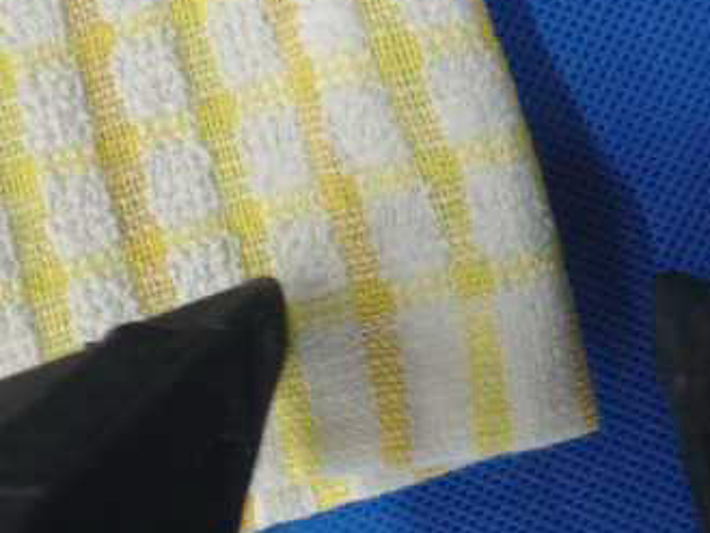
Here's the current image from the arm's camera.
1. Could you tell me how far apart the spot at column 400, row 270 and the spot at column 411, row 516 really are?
3.2 cm.
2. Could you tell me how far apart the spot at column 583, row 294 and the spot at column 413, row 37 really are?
3.7 cm.
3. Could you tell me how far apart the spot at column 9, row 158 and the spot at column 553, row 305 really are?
6.7 cm.
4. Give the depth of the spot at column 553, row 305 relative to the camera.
15.9 cm.
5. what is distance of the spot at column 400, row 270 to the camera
16.2 cm.
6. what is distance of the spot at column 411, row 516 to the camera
17.3 cm.
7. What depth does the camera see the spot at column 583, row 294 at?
16.8 cm.
